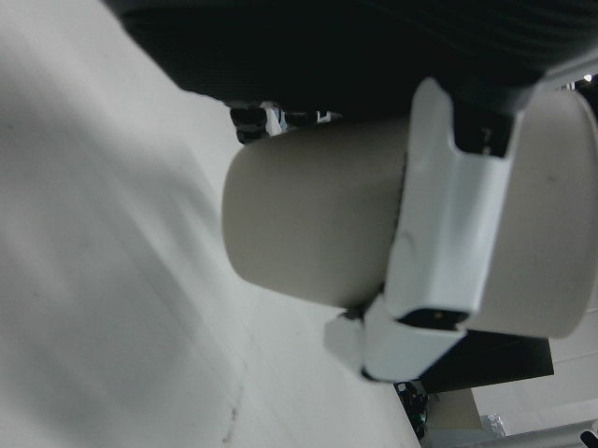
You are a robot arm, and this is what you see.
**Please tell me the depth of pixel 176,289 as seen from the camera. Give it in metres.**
approximately 0.237 m

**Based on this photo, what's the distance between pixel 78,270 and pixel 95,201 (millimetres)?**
approximately 37 mm

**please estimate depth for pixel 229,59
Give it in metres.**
approximately 0.082 m

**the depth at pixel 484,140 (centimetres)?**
approximately 7.3 cm

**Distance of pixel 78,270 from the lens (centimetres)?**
approximately 17.6 cm

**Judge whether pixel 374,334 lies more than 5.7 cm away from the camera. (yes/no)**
yes

